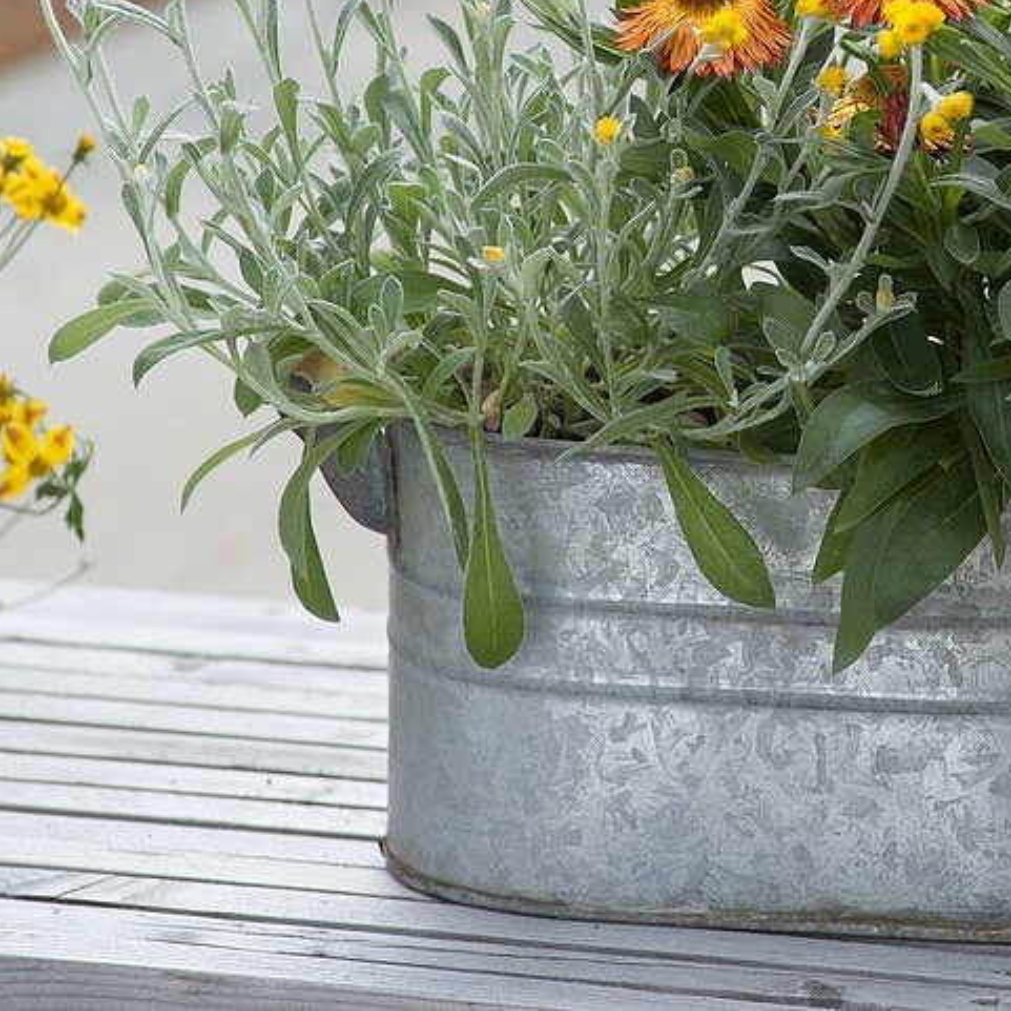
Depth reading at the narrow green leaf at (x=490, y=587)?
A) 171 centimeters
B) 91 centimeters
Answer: A) 171 centimeters
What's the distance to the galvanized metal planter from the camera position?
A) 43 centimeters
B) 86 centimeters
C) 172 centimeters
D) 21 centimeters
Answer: C) 172 centimeters
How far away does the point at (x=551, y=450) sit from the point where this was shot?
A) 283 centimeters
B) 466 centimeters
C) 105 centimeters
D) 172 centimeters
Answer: D) 172 centimeters
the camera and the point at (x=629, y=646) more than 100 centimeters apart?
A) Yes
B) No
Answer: A) Yes
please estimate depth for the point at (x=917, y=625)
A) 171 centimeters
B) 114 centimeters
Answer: A) 171 centimeters
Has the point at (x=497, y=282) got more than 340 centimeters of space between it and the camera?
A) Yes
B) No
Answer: B) No
